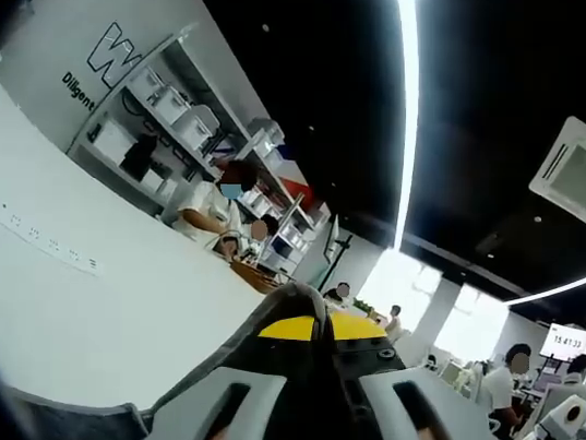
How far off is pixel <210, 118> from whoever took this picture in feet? 6 ft
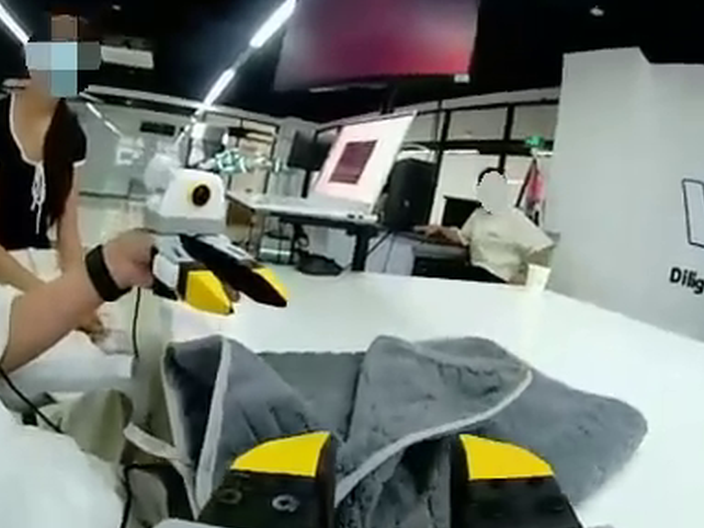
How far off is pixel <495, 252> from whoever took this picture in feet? 7 ft
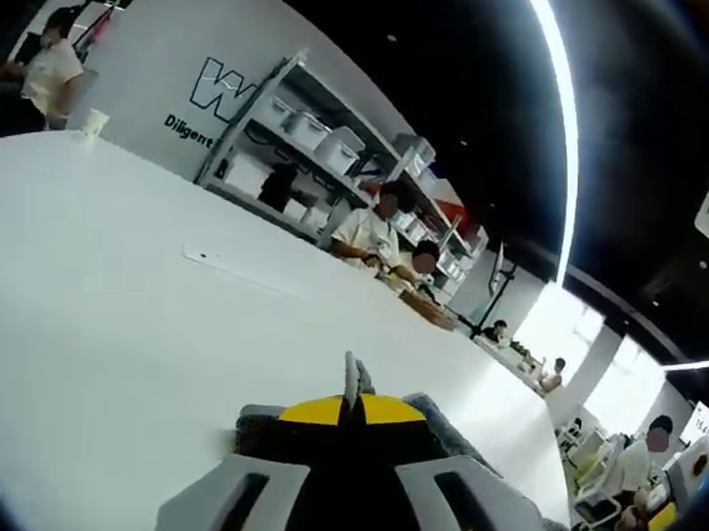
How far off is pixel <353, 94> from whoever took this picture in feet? 8 ft
